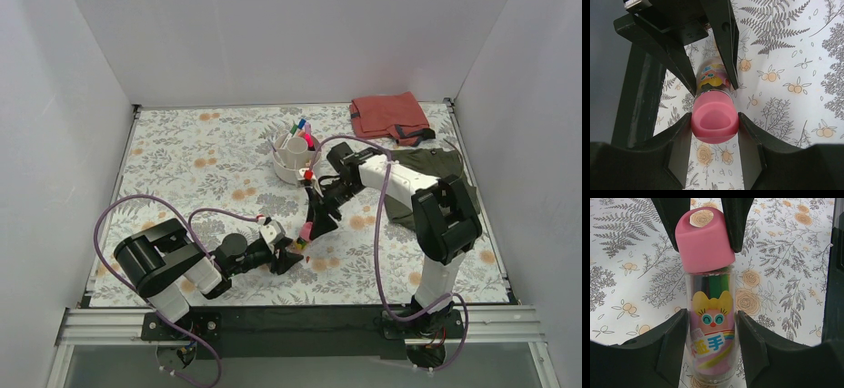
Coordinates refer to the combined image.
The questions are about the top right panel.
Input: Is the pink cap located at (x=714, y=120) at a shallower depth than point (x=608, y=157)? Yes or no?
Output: no
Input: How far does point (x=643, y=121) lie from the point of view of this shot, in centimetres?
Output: approximately 31.4 cm
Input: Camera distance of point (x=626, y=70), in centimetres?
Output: approximately 35.5 cm
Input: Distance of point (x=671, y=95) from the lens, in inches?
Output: approximately 11.4 in
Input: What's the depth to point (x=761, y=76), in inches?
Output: approximately 8.8 in
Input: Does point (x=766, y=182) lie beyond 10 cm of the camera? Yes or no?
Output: no
